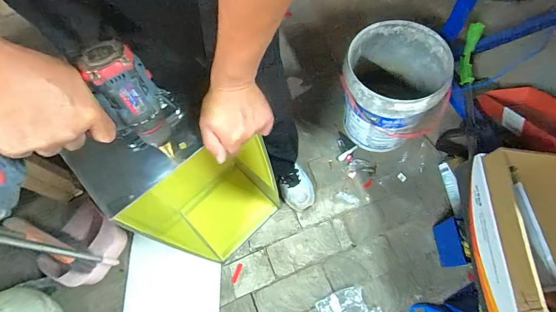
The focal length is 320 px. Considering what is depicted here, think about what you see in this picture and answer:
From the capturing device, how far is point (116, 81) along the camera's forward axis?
0.35 m

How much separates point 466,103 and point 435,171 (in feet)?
0.86

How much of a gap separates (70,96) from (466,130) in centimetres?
109.4

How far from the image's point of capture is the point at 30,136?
12.19 inches

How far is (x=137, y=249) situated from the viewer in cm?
112.0

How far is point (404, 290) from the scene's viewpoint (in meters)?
1.00

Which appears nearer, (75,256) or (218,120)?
(218,120)

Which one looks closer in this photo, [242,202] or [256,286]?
[256,286]

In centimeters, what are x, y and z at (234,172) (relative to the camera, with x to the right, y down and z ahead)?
(-15.8, 6.1, 118.4)

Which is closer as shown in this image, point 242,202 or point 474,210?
point 474,210

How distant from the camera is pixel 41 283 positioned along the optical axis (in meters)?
1.00

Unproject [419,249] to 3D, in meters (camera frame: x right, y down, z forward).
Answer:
(0.473, 0.313, 1.041)

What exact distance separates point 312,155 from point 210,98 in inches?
30.57

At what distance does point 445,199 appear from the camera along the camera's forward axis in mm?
1092

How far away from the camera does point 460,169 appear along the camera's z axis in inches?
40.92

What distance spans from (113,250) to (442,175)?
44.77 inches

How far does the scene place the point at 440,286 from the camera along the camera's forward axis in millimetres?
981

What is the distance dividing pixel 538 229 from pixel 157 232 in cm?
111.5

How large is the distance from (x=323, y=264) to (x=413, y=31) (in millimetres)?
805

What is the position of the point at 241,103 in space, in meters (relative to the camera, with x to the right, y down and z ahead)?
(-0.053, -0.078, 0.476)

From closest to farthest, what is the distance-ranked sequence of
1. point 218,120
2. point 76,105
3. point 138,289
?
point 76,105 → point 218,120 → point 138,289

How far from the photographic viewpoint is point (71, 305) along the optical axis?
104.1 centimetres

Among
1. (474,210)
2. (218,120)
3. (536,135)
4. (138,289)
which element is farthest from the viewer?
(138,289)
